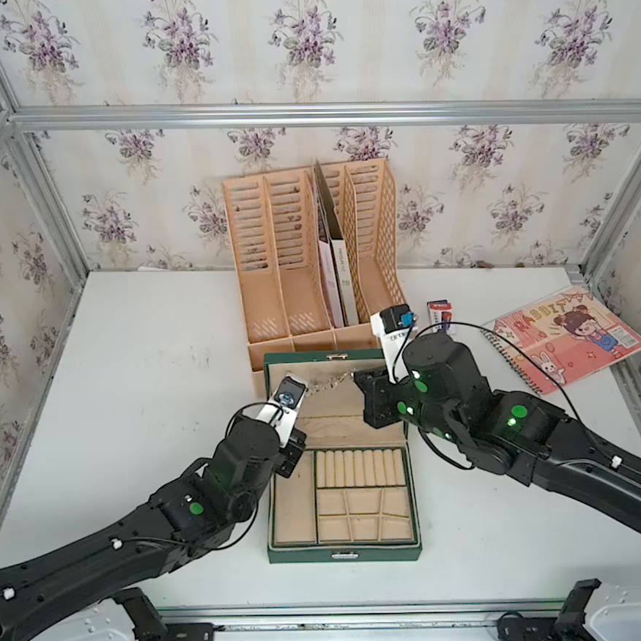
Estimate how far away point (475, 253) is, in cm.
125.0
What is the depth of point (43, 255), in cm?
111.6
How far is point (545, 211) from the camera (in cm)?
116.7
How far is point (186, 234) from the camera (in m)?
1.194
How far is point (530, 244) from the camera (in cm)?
124.1
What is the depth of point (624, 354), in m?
1.072
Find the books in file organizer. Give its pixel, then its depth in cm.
(338, 253), 86.8 cm
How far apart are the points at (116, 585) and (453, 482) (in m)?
0.578
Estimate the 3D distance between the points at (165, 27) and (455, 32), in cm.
48.0
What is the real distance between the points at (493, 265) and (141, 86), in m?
0.830
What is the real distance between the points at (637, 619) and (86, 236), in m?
1.176
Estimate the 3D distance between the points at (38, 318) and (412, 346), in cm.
85.9
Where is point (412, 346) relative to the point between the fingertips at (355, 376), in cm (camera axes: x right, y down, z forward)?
5.0, -5.2, -17.4
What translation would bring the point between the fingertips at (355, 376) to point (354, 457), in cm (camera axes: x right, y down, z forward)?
0.6, 14.6, 12.7
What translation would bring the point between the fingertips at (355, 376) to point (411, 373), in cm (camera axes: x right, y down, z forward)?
4.5, -2.4, -19.1
